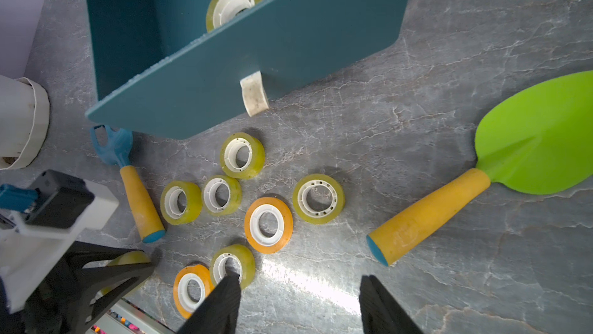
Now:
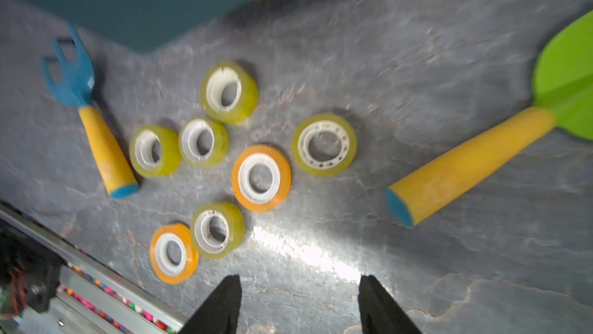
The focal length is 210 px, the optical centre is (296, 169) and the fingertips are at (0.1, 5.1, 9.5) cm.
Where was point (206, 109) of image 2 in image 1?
[224, 168]
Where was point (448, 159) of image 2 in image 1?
[411, 212]
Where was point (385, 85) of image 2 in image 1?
[364, 149]
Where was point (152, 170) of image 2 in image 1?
[178, 218]
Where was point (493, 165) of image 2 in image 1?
[446, 215]
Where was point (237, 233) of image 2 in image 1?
[249, 272]
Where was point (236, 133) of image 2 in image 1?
[248, 186]
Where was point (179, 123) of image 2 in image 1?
[201, 179]
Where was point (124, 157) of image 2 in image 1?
[154, 207]
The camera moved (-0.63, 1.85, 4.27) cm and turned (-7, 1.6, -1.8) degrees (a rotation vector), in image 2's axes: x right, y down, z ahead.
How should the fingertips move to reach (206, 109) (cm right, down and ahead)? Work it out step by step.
In image 1: (224, 168)
Lens distortion: small, but non-square pixels can throw off triangulation
Estimated depth: about 18.4 cm
Right of the camera: about -7.9 cm
Down from the camera: about -5.0 cm
Offset = (right, down, depth) - fingertips = (-7.9, -5.0, 18.4) - (0.1, 5.1, 9.5) = (-8.0, -10.1, 8.9) cm
Between the fingers? no
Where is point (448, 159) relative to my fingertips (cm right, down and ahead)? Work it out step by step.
In image 1: (411, 212)
Lens distortion: small
Corrected for the turn = (411, 212) rotated by (7, -1.6, 1.8) degrees = (401, 189)
Shift in x = 401 - 448 = -47 px
Pixels from centre = 401 - 296 = 105 px
Depth = (focal length * move right - pixels from centre * move ahead) / shift = (210 * (-0.63) - 105 * 4.27) / (-47) = (-132.3 - 448.35) / (-47) = -580.65 / (-47) = 12.4 cm
Right of the camera = (x - centre x) * depth / focal length = (448 - 296) * 12.4 / 210 = 9.0 cm
Down from the camera = (y - centre y) * depth / focal length = (159 - 169) * 12.4 / 210 = -0.6 cm
Offset = (right, down, depth) - fingertips = (9.0, -0.6, 12.4) - (0.1, 5.1, 9.5) = (8.9, -5.7, 2.9) cm
Between the fingers? no
